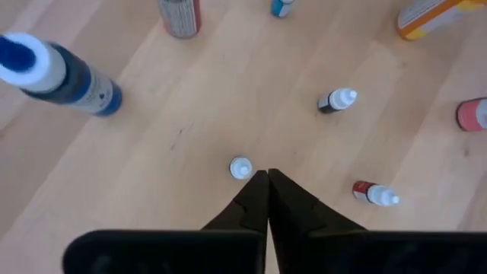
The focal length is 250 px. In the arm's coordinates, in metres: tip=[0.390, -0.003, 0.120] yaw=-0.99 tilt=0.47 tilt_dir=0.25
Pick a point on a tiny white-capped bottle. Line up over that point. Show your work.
Tiny white-capped bottle: at (240, 164)
Spot straight below the gripper: (240, 174)
Error right in the picture ≈ 0.000 m
Error up in the picture ≈ 0.008 m
Picture right, in the arm's axes = (cos(yaw), sin(yaw)) = (cos(-0.99), sin(-0.99)) = (0.549, -0.836)
Picture up, in the arm's axes = (-sin(yaw), cos(yaw)) = (0.836, 0.549)
Move = error right · picture right + error up · picture up = 0.000 · (0.549, -0.836) + 0.008 · (0.836, 0.549) = (0.007, 0.004) m
Target = tip + move = (0.390, -0.003) + (0.007, 0.004) = (0.397, 0.001) m
Length of the move = √(0.007² + 0.004²) = 0.008 m
Lined up to begin with (within 0.02 m)? 0.008 < 0.02, so yes
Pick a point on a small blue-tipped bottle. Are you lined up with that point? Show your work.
Small blue-tipped bottle: at (41, 68)
Spot straight below the gripper: (240, 174)
Error right in the picture ≈ -0.112 m
Error up in the picture ≈ 0.057 m
Picture right, in the arm's axes = (cos(yaw), sin(yaw)) = (cos(-0.99), sin(-0.99)) = (0.549, -0.836)
Picture up, in the arm's axes = (-sin(yaw), cos(yaw)) = (0.836, 0.549)
Move = error right · picture right + error up · picture up = -0.112 · (0.549, -0.836) + 0.057 · (0.836, 0.549) = (-0.014, 0.125) m
Target = tip + move = (0.390, -0.003) + (-0.014, 0.125) = (0.376, 0.122) m
Length of the move = √((-0.014)² + 0.125²) = 0.126 m
Lined up (within 0.02 m)? 0.126 ≥ 0.02, so no
